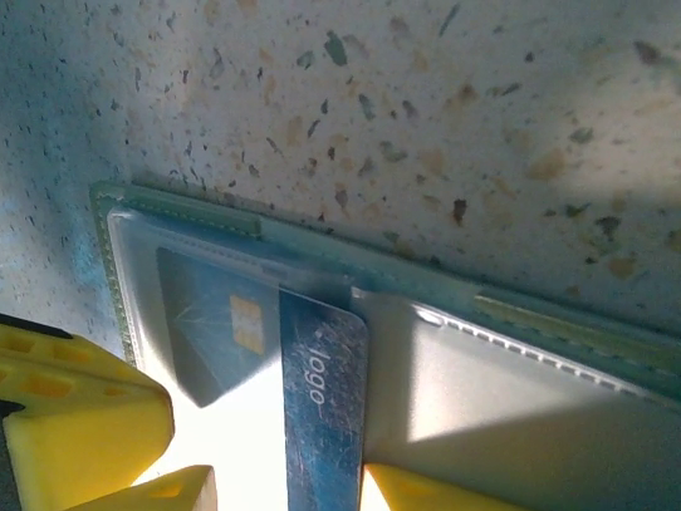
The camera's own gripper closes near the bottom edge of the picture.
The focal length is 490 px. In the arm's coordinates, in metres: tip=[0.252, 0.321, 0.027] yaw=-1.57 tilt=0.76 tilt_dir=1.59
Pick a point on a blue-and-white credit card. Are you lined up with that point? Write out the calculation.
Blue-and-white credit card: pixel (323, 426)
Where the gripper would land if it went straight down: (313, 467)
Gap right in the image ≈ 0.002 m
Gap up in the image ≈ 0.012 m
Image right, in the arm's axes = (cos(yaw), sin(yaw)) = (cos(-1.57), sin(-1.57)) = (0.001, -1.000)
Image up, in the arm's axes = (-sin(yaw), cos(yaw)) = (1.000, 0.001)
Move = gap right × image right + gap up × image up = 0.002 × (0.001, -1.000) + 0.012 × (1.000, 0.001) = (0.012, -0.002) m
Target = tip + move = (0.252, 0.321) + (0.012, -0.002) = (0.264, 0.319) m
Length of the move = √(0.012² + (-0.002)²) = 0.012 m
Lined up (within 0.02 m)? 0.012 < 0.02, so yes
